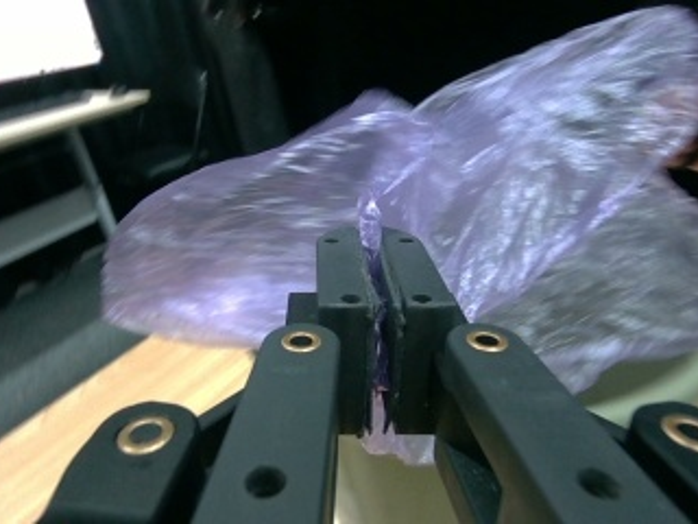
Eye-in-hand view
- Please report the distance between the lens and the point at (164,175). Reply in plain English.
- In camera coordinates, the point at (164,175) has a depth of 1.893 metres.
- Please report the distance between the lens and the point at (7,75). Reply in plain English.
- In camera coordinates, the point at (7,75) has a depth of 1.642 metres.
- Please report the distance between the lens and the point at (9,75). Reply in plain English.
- In camera coordinates, the point at (9,75) has a depth of 1.647 metres.
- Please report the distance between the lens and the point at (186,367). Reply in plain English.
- In camera coordinates, the point at (186,367) has a depth of 0.484 metres.
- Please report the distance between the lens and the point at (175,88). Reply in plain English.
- In camera coordinates, the point at (175,88) has a depth of 2.068 metres.
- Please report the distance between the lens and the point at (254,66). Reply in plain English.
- In camera coordinates, the point at (254,66) has a depth of 1.433 metres.
